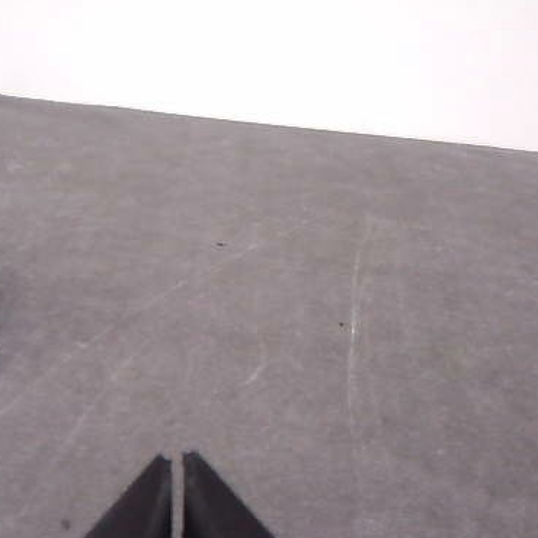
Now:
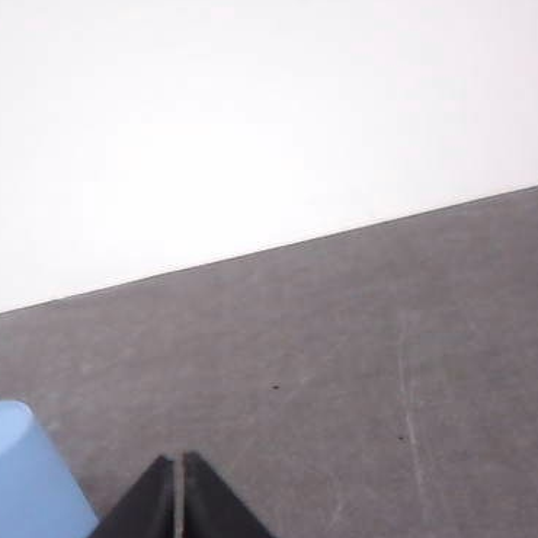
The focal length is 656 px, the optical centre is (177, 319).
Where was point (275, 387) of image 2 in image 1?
[220, 244]
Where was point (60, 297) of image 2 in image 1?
[3, 94]
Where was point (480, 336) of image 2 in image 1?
[444, 260]
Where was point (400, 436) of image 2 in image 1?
[341, 323]
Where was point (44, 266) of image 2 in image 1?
out of view
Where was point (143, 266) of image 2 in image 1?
[106, 92]
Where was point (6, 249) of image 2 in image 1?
out of view
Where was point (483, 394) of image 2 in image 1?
[436, 310]
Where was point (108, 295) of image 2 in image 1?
[58, 109]
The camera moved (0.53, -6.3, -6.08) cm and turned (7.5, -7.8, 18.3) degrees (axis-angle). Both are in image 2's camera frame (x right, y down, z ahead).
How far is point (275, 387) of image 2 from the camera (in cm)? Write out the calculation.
In image 1: (220, 244)
Lens distortion: small
Without the rotation = (220, 244) rotated by (-7.5, 7.8, -18.3) degrees = (296, 304)
Shift in y = 304 - 387 = -83 px
Pixels from centre = 304 - 319 = -15 px
Depth = (focal length · move down - pixels from centre · move ahead) / shift = (656 · (-6.3) - (-15) · (-6.08)) / (-83) = (-4132.8 - 91.2) / (-83) = -4224 / (-83) = 50.9 cm
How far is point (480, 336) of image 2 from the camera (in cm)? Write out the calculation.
In image 1: (444, 260)
Lens distortion: small
Without the rotation = (444, 260) rotated by (-7.5, 7.8, -18.3) degrees = (529, 244)
Shift in y = 244 - 336 = -92 px
Pixels from centre = 244 - 319 = -75 px
Depth = (focal length · move down - pixels from centre · move ahead) / shift = (656 · (-6.3) - (-75) · (-6.08)) / (-92) = (-4132.8 - 456) / (-92) = -4588.8 / (-92) = 49.9 cm
